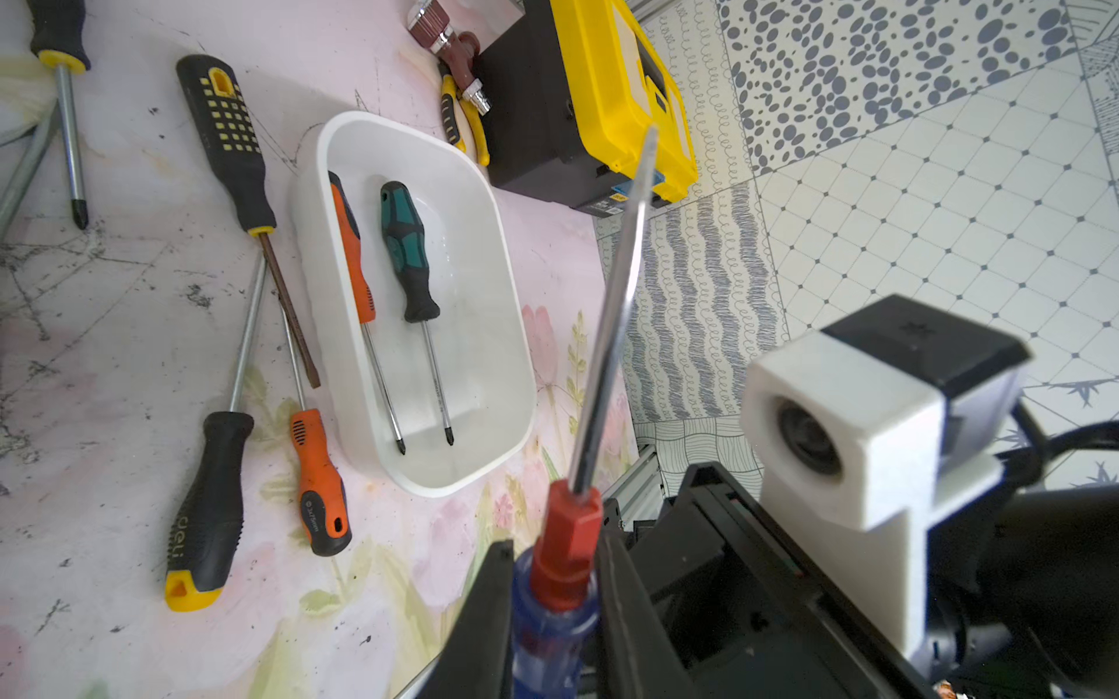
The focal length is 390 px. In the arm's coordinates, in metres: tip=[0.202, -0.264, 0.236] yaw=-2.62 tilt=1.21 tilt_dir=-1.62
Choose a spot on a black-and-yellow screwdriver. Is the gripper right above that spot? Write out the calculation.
Black-and-yellow screwdriver: at (211, 513)
Spot straight below the gripper: (233, 549)
Gap right in the image ≈ -0.013 m
Gap up in the image ≈ 0.015 m
Image right, in the arm's axes = (cos(yaw), sin(yaw)) = (cos(-2.62), sin(-2.62)) = (-0.867, -0.498)
Image up, in the arm's axes = (-sin(yaw), cos(yaw)) = (0.498, -0.867)
Move = gap right · image right + gap up · image up = -0.013 · (-0.867, -0.498) + 0.015 · (0.498, -0.867) = (0.019, -0.007) m
New position = tip + move = (0.202, -0.264) + (0.019, -0.007) = (0.221, -0.271) m
Distance to move = √(0.019² + (-0.007)²) = 0.02025 m
Lined up (within 0.02 m)? 0.02025 ≥ 0.02, so no
